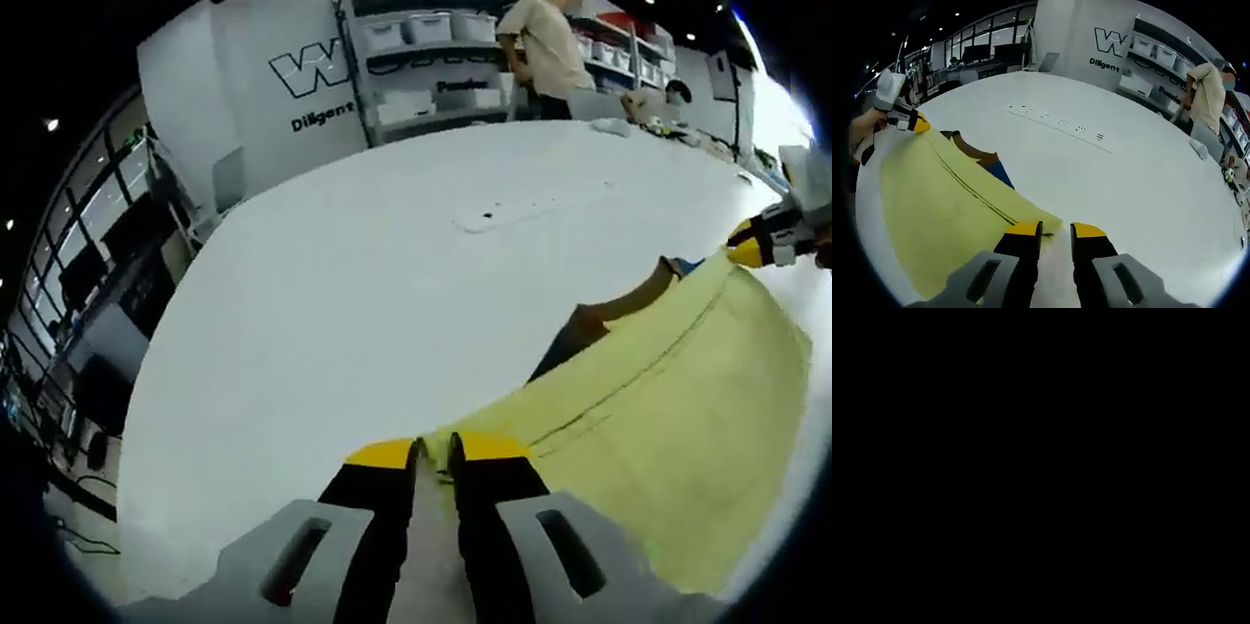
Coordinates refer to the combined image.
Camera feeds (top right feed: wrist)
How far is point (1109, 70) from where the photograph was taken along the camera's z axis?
5.755 ft

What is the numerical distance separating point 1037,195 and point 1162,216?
19.0 cm

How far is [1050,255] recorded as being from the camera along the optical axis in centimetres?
10.7

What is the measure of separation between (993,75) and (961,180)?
7.321 ft

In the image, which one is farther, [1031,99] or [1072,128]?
[1031,99]

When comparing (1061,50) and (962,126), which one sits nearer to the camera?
(962,126)

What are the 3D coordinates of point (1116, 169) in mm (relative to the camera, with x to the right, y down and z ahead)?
(103, 14, 203)

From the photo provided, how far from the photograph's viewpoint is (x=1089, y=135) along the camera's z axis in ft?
0.863

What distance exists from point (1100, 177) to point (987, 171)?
157 mm

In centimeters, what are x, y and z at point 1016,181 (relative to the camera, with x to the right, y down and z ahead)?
(-4.5, 2.6, 16.5)

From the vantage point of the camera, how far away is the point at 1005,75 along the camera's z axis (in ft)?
2.292

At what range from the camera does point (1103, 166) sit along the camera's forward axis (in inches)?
8.07

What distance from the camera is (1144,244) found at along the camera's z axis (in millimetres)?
114

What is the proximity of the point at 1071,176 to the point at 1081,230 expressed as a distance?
97 millimetres

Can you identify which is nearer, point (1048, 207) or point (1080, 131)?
point (1048, 207)

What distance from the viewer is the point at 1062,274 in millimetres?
94

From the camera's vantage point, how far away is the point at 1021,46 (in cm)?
168.5

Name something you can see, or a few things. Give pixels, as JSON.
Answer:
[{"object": "flattened yellow garment", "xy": [936, 193]}]
